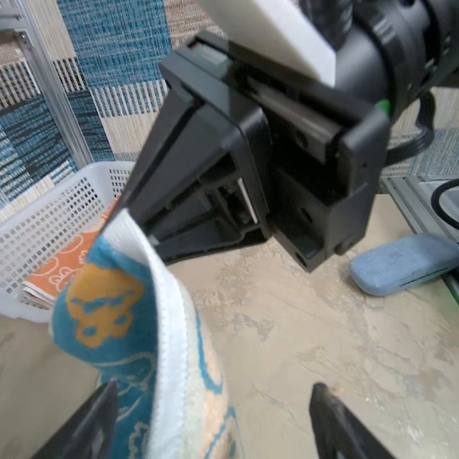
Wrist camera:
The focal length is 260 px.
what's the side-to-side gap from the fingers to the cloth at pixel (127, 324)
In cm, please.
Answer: Left: 4 cm
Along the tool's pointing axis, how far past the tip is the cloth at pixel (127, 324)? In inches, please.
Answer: 1 in
